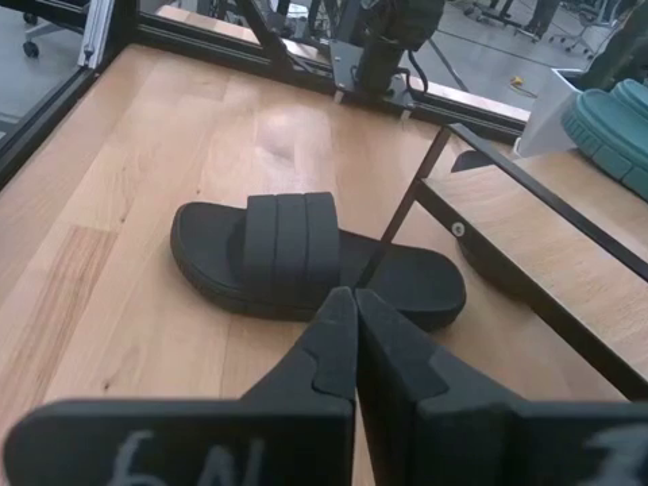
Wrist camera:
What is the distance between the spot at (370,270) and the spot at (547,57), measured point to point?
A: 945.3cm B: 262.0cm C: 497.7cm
C
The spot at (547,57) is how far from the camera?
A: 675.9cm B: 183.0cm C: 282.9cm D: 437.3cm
D
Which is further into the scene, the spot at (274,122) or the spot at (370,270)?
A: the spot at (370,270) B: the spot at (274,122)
B
